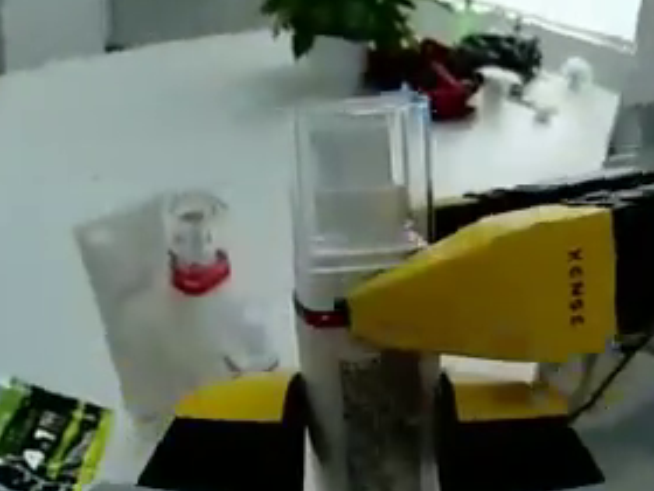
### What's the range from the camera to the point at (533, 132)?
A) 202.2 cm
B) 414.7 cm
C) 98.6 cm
C

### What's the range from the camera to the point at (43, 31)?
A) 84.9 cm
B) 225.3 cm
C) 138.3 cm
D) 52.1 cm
B

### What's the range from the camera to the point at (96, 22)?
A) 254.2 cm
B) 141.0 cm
A

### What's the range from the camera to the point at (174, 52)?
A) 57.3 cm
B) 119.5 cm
B

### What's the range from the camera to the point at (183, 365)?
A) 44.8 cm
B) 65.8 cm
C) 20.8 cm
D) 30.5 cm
D

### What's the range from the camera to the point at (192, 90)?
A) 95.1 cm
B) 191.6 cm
A

